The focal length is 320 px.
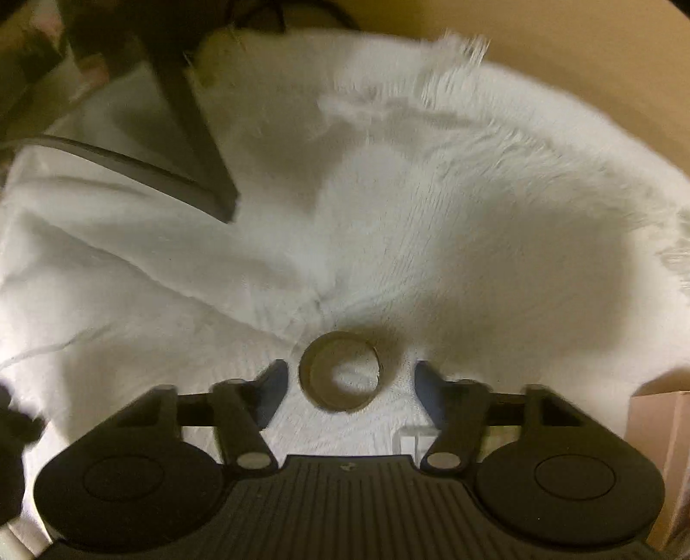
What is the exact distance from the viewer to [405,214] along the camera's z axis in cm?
13.0

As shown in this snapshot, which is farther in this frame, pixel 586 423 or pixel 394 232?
pixel 394 232

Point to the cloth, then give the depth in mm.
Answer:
(431, 216), 129 mm

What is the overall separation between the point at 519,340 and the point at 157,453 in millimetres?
138

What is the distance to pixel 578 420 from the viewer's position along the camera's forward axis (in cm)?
6.2

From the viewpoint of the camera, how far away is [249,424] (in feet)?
0.230

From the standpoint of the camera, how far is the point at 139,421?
2.45 inches

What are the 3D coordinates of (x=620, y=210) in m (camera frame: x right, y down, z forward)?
(0.121, -0.035, 0.103)

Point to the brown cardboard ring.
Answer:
(341,373)

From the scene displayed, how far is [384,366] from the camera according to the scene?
13.8cm

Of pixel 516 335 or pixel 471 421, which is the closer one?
pixel 471 421

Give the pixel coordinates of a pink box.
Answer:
[660, 422]

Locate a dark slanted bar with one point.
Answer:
(190, 129)

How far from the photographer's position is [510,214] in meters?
0.122

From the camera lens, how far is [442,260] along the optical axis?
0.131 m

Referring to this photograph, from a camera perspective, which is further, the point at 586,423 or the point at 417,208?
the point at 417,208

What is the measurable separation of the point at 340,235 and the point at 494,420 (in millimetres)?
95

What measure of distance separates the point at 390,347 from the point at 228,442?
0.089m

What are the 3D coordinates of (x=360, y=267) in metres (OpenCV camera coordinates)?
(0.004, -0.008, 0.137)

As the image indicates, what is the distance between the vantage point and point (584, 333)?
11.9 cm

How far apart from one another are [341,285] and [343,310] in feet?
0.036
